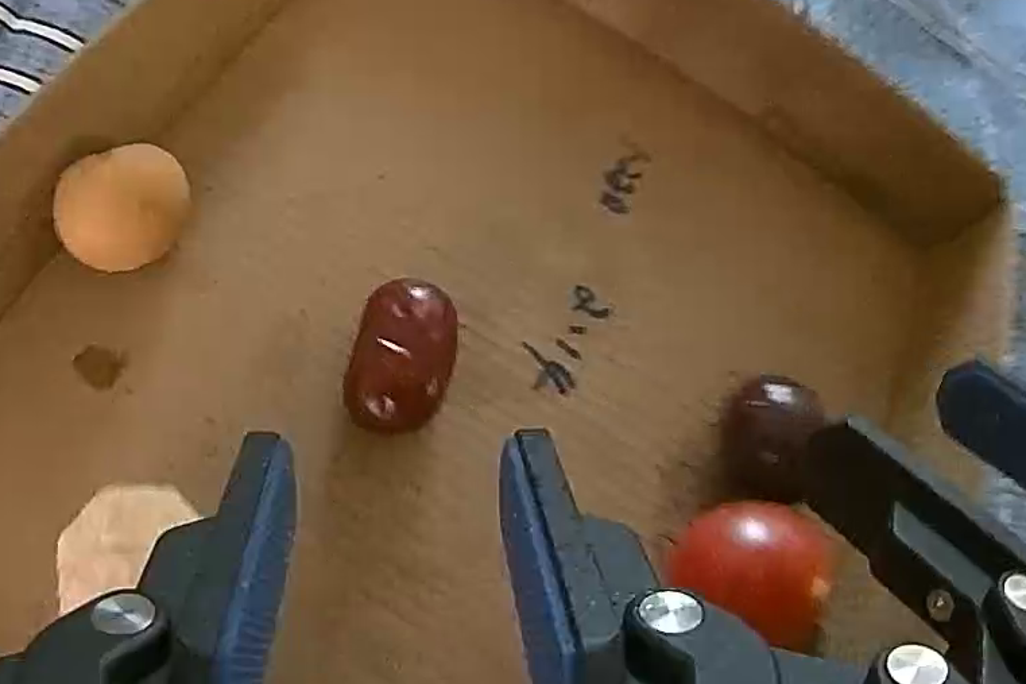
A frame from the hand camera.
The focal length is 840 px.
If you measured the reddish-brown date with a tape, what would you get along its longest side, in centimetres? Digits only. 3.0
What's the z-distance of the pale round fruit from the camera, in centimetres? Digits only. 15.8
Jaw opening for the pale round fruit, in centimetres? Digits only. 2.9
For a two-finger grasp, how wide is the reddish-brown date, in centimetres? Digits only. 2.0
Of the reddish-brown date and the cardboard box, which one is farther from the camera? cardboard box
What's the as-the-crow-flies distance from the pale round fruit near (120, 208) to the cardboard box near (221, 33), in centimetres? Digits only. 5.5
